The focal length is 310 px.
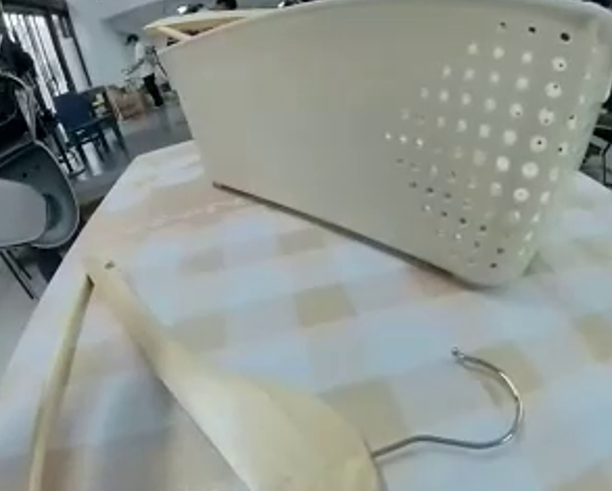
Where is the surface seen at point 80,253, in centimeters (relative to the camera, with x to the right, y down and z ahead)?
(-22.8, -0.3, 29.0)

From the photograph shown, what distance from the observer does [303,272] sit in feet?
0.676

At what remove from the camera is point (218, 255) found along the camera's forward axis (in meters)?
0.236

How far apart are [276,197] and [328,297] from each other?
0.388 feet

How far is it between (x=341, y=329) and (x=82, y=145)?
15.255 feet

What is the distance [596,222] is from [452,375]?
245 mm

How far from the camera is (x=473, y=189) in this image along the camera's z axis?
14.8 centimetres

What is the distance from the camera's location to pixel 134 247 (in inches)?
10.72

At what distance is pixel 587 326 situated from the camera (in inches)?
5.57

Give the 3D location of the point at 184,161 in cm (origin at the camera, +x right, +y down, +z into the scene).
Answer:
(-17.6, -12.8, 46.8)

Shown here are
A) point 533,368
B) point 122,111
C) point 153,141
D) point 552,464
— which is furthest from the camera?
point 122,111

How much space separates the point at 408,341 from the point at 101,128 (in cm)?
434.5

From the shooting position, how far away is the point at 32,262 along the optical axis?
2.107 m

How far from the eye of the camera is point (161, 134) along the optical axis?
3634mm

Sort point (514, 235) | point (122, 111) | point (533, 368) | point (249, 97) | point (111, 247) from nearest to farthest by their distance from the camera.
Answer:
point (533, 368) → point (514, 235) → point (249, 97) → point (111, 247) → point (122, 111)

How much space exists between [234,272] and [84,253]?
0.614ft

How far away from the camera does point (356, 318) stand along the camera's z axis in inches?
6.58

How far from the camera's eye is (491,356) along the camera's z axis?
0.444 feet

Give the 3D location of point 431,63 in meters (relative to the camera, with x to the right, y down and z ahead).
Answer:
(0.053, -0.082, 0.134)

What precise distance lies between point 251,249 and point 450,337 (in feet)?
0.492

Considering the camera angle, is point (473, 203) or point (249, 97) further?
point (249, 97)

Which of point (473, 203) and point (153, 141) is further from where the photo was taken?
point (153, 141)

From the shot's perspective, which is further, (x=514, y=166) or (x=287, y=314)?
(x=287, y=314)
